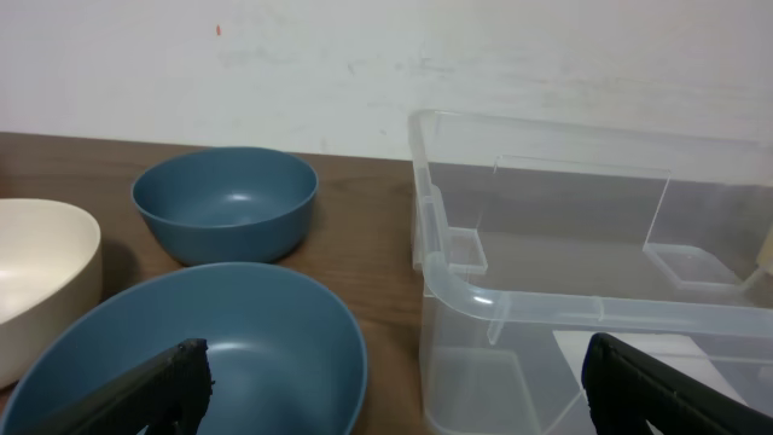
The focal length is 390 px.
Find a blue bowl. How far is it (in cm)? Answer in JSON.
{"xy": [224, 199], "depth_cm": 44.1}
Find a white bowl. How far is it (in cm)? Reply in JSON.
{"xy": [50, 231], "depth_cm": 32.7}
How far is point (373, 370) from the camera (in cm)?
28.3
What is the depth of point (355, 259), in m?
0.392
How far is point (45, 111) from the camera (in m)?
0.571
